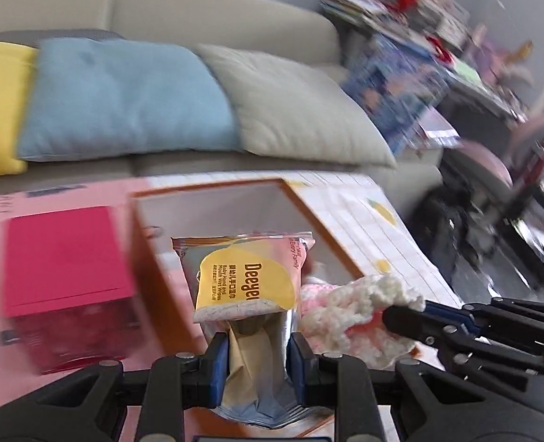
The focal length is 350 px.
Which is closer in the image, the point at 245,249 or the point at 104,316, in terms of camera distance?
the point at 245,249

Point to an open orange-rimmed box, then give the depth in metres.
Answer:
(213, 197), 0.444 metres

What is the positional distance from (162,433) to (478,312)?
19.5 centimetres

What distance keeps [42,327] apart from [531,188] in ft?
6.24

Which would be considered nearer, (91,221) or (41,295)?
(41,295)

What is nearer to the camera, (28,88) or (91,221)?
(91,221)

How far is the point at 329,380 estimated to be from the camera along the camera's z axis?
0.310 ft

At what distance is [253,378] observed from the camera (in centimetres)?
12.8

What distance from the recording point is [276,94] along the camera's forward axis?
74.3 cm

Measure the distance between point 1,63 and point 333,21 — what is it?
1.43 meters

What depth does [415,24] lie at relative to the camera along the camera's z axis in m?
1.50

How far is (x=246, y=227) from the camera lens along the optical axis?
0.52m

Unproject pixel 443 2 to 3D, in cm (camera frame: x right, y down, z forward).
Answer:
(91.1, -119.6, 144.9)

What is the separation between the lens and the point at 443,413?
0.201 ft

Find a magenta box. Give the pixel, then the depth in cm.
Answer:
[65, 268], 26.7 cm

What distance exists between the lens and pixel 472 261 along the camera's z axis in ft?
5.12

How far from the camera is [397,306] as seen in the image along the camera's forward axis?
0.19 m

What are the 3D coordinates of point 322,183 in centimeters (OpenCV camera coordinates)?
(10.7, -8.0, 73.1)

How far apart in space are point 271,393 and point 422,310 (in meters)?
0.11
